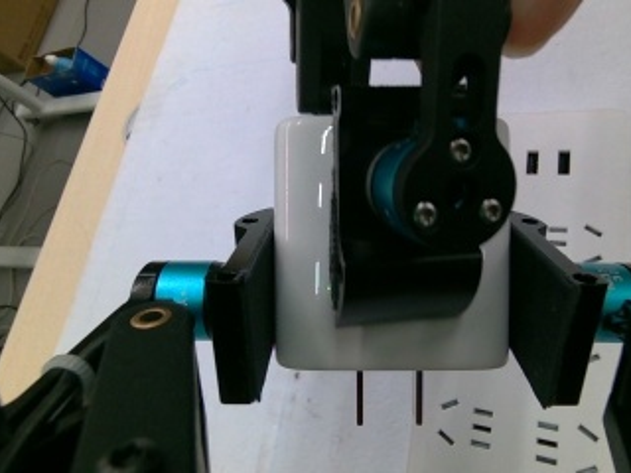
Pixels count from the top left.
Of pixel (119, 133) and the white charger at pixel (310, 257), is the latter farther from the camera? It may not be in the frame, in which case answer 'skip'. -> No.
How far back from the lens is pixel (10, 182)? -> Roughly 1634 mm.
